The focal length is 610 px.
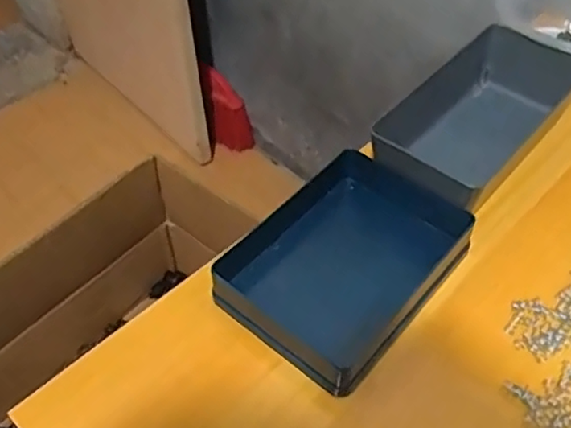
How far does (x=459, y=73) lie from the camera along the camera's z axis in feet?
1.634

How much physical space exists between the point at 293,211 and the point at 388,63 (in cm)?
46.0

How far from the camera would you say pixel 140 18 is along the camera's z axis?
1.496 m

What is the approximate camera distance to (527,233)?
429 millimetres

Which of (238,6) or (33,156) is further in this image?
(33,156)

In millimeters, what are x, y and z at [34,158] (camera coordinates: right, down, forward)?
(-578, -127, 1397)

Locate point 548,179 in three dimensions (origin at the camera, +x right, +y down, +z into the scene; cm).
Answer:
(20.3, -2.7, 46.7)

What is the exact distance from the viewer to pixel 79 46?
1423 millimetres

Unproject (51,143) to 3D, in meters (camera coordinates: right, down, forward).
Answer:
(-0.546, -0.164, 1.414)

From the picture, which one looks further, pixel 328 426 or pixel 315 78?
pixel 315 78

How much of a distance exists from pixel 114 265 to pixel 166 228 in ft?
0.326

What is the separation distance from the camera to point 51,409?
1.116ft

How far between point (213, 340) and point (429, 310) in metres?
0.137

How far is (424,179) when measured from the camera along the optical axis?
1.398 feet

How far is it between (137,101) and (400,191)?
3.949 ft

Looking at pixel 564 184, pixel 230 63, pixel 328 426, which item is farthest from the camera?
pixel 230 63

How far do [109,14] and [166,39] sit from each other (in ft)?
0.544

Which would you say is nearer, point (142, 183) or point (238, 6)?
point (142, 183)

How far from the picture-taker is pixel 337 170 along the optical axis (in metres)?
0.438

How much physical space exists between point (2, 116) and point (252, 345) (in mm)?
1158

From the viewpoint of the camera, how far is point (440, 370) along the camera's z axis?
1.173 feet

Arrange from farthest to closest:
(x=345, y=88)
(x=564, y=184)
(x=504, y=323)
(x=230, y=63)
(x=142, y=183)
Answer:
(x=230, y=63) → (x=345, y=88) → (x=142, y=183) → (x=564, y=184) → (x=504, y=323)

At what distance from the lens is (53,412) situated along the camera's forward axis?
33.8 centimetres
